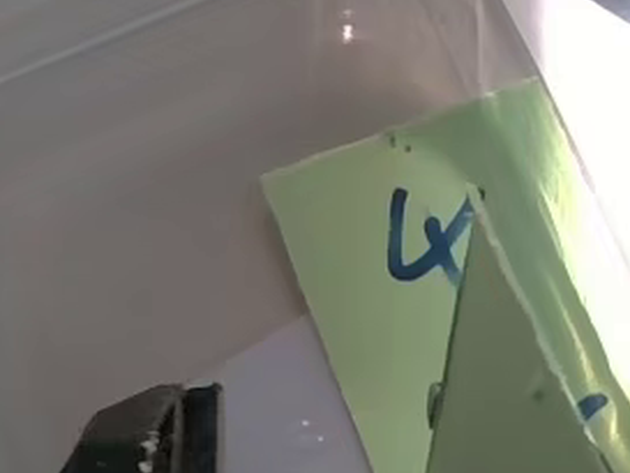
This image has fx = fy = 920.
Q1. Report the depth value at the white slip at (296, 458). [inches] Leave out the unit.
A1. 6

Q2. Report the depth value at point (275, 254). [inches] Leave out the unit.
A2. 6

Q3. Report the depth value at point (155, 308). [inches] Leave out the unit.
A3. 6

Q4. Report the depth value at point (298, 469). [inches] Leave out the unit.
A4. 6

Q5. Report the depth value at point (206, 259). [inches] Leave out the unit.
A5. 6

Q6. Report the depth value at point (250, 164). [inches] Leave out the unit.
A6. 6

